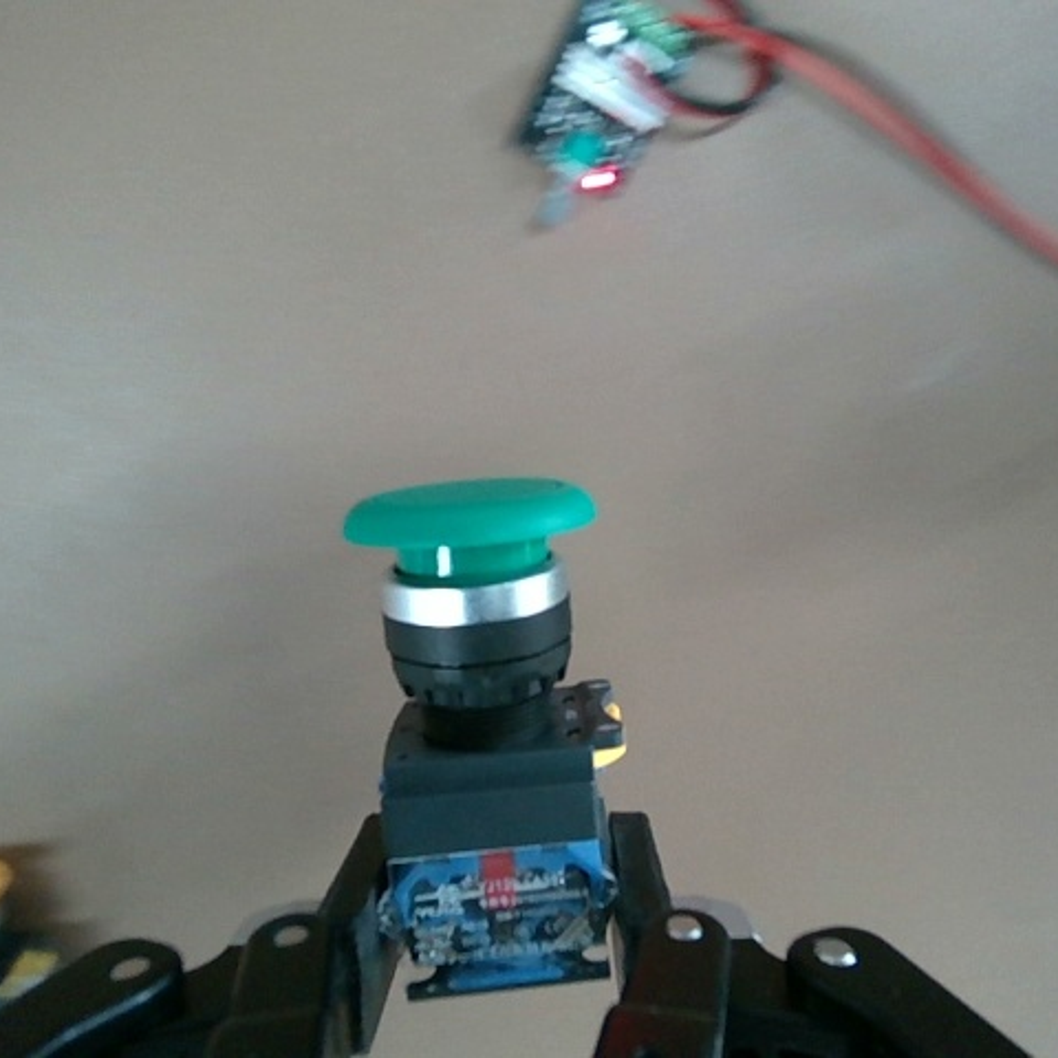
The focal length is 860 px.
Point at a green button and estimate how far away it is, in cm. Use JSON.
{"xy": [483, 530], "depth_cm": 11.9}
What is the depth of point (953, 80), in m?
0.257
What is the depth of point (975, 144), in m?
0.262
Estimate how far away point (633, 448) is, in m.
0.284
